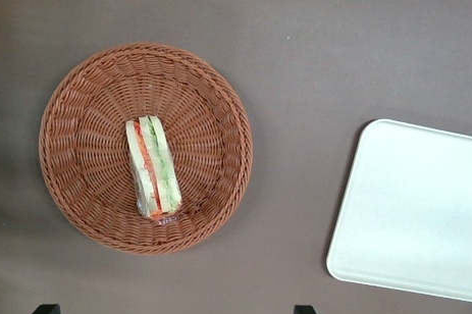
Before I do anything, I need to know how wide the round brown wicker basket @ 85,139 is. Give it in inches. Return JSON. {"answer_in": 11.4}
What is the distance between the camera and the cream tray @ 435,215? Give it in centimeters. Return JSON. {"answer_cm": 63.0}
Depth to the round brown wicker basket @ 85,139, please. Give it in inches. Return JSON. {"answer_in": 22.8}
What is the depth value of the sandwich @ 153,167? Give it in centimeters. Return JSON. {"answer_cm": 51.3}
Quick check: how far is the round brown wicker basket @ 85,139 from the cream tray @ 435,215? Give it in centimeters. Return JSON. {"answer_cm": 55.9}
